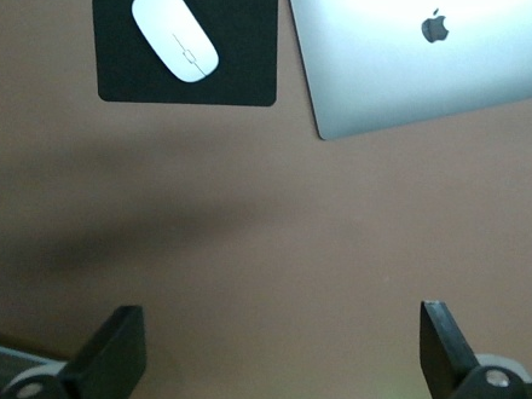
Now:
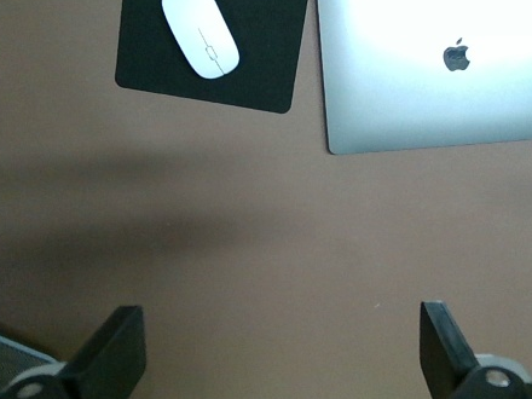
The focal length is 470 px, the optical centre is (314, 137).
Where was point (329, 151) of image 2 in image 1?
[320, 137]
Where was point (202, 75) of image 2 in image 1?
[184, 79]
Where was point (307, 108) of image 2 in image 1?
[293, 97]
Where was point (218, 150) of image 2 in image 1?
[210, 150]
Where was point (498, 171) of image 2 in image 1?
[490, 135]
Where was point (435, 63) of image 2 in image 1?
[415, 37]
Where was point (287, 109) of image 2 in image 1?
[272, 101]
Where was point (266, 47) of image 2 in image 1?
[243, 43]
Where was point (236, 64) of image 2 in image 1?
[216, 64]
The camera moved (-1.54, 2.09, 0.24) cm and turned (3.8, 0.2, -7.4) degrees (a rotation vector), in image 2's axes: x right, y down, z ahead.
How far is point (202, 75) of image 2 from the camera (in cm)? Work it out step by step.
In image 1: (184, 79)
Lens distortion: small
Without the rotation = (184, 79) rotated by (-3.8, -0.2, 7.4) degrees = (190, 94)
Shift in y = 94 - 75 = 19 px
Pixels from centre = 94 - 137 = -43 px
Depth = (focal length * move down - pixels from centre * move ahead) / shift = (470 * 2.09 - (-43) * 0.24) / 19 = (982.3 - (-10.32)) / 19 = 992.62 / 19 = 52.2 cm
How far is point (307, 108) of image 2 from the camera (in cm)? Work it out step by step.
In image 1: (293, 97)
Lens distortion: small
Without the rotation = (293, 97) rotated by (-3.8, -0.2, 7.4) degrees = (295, 126)
Shift in y = 126 - 108 = 18 px
Pixels from centre = 126 - 137 = -11 px
Depth = (focal length * move down - pixels from centre * move ahead) / shift = (470 * 2.09 - (-11) * 0.24) / 18 = (982.3 - (-2.64)) / 18 = 984.94 / 18 = 54.7 cm
